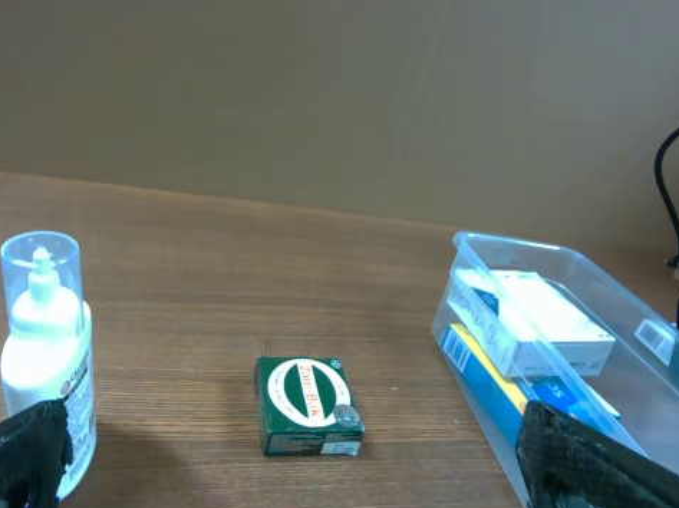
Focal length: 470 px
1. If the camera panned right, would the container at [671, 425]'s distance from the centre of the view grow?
No
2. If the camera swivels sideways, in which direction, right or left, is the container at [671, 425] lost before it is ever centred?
Left
